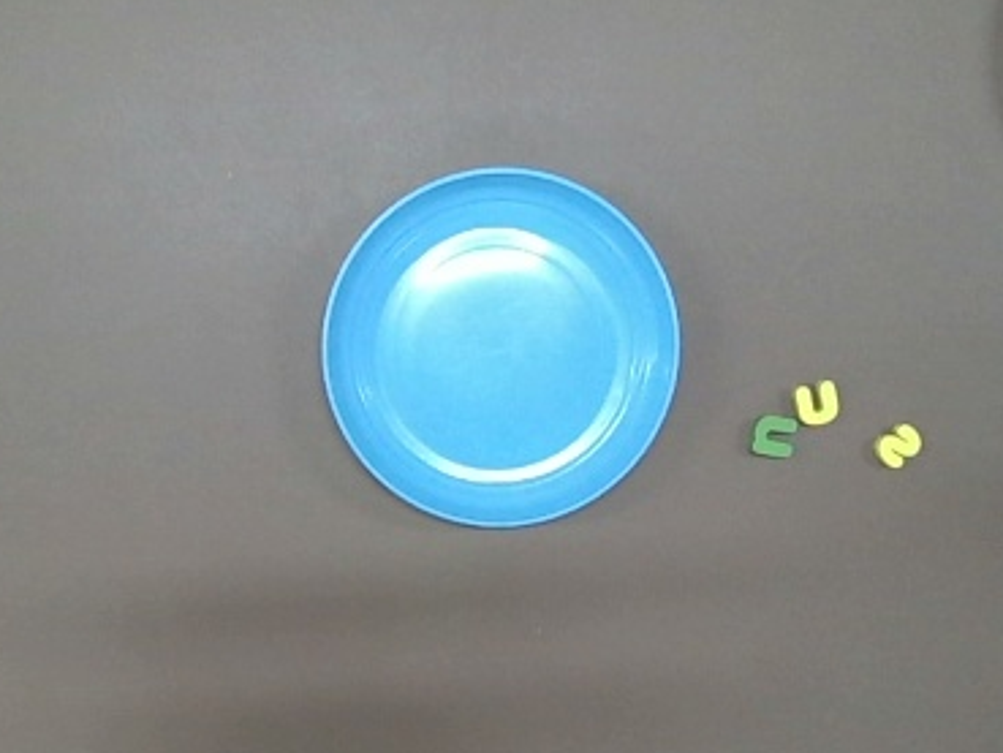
The blue plate — how wide is it in reality? No need to be exact.
197 mm
I want to know how far the blue plate is from the camera. No need to be exact.
598 mm
